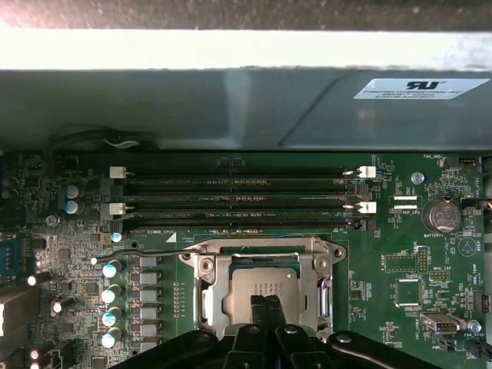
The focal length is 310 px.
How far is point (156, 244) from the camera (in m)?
0.187
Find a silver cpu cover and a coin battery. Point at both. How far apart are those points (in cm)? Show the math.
Silver cpu cover: at (214, 288), depth: about 17.9 cm
Coin battery: at (441, 215), depth: about 18.7 cm
Difference across the image: about 14.6 cm
Depth difference = 18.7 - 17.9 = 0.8 cm
Total distance = sqrt(difference across the image^2 + depth difference^2) = sqrt(14.6^2 + 0.8^2) = 14.6 cm
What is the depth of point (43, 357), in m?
0.172
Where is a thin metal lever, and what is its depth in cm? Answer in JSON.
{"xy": [146, 253], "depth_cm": 18.1}
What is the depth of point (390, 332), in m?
0.191
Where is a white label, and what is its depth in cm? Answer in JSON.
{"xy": [421, 89], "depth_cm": 8.4}
